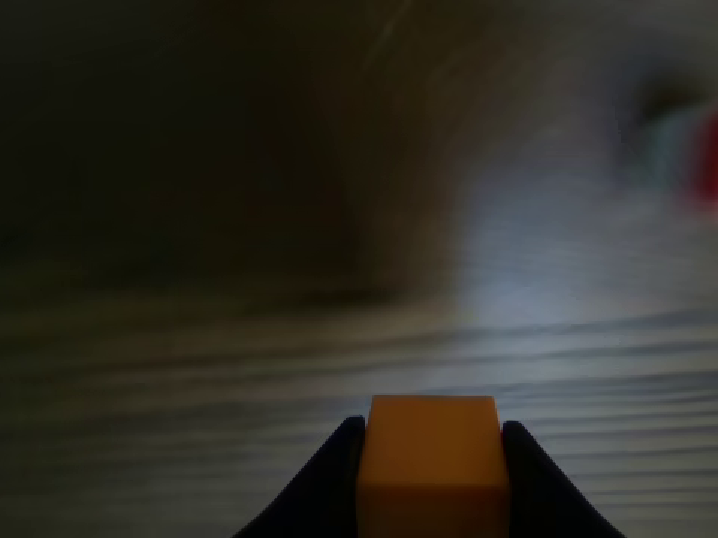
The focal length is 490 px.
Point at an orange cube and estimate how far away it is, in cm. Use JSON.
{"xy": [431, 475], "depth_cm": 7.8}
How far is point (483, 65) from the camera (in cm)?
14.3
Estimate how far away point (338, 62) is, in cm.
14.0
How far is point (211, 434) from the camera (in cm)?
16.2
